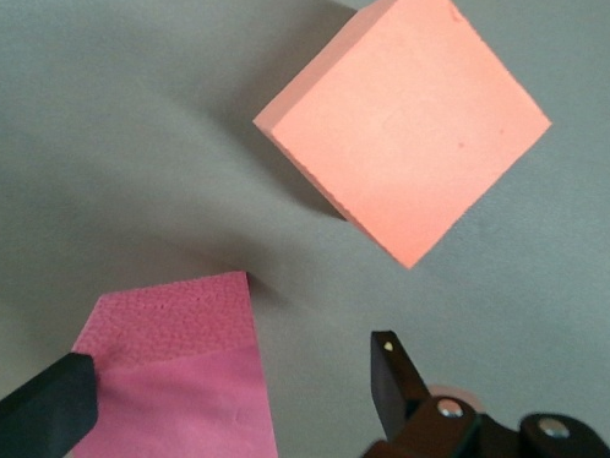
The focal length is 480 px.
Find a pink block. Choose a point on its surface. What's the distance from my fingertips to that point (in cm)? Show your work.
Where the fingertips would meet: at (232, 338), depth ≈ 16.4 cm
Pink block: at (172, 348), depth ≈ 14.5 cm
Forward = object depth − fingertip depth = 14.5 − 16.4 = -1.9 cm
Right of the fingertips ≈ -1.7 cm
Down from the fingertips ≈ -0.4 cm
Distance = √(forward² + right² + down²) = √((-1.9)² + (-1.7)² + (-0.4)²) = 2.6 cm
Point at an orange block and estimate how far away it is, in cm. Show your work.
Pixel: (406, 118)
Edges: (327, 197), (482, 42)
Size in the image = √((482 − 327)² + (197 − 42)²) = 219 px
Actual size ≈ 6.3 cm
Depth = focal length × actual size ÷ size in the image = 480 × 6.3 ÷ 219 = 13.8 cm
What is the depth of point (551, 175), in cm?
21.0
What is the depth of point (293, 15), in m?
0.187
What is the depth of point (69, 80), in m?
0.182
